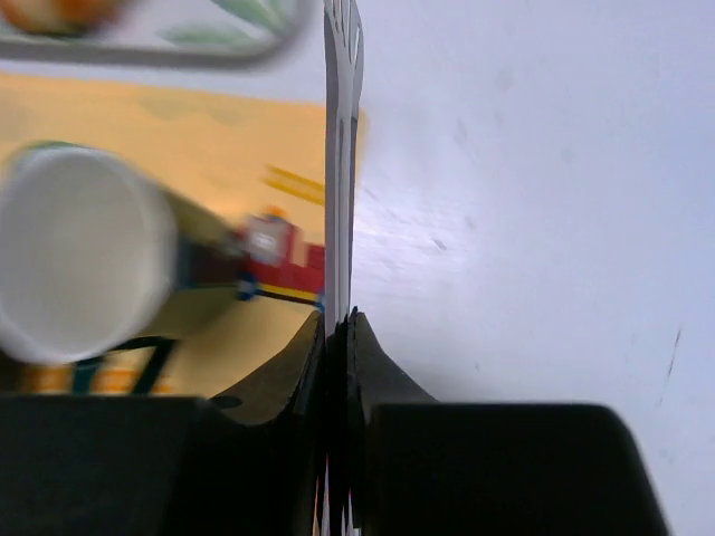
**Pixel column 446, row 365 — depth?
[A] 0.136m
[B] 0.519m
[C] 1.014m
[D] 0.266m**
D

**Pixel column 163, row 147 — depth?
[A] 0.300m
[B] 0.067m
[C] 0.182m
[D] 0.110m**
A

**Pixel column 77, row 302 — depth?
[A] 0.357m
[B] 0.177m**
B

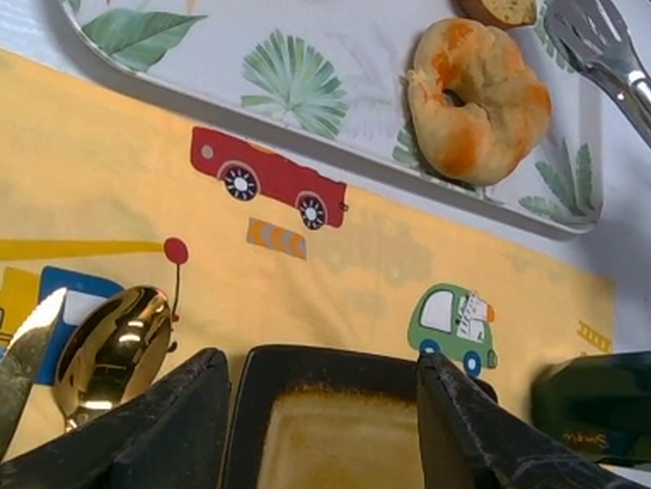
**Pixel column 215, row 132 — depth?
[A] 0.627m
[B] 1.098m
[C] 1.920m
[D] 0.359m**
D

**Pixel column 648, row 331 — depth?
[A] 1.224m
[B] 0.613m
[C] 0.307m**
B

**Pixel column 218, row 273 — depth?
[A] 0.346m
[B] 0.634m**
A

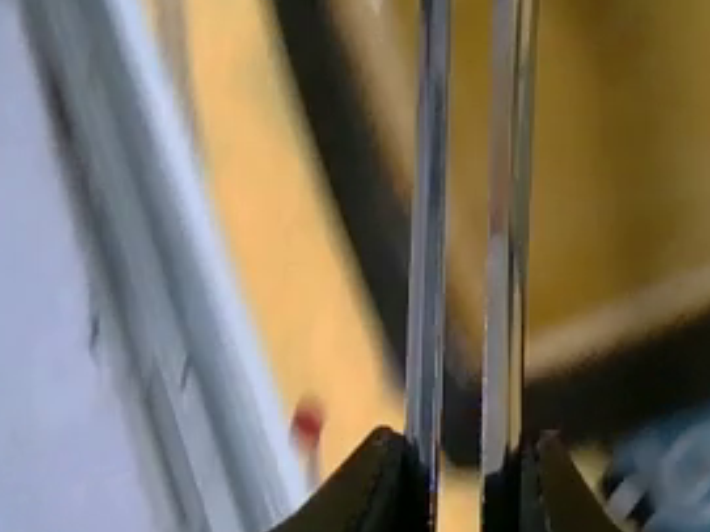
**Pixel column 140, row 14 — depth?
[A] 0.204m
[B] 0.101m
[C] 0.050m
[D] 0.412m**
D

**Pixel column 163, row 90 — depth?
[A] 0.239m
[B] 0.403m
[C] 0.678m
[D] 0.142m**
B

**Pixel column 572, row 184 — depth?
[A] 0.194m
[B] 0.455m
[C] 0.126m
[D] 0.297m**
D

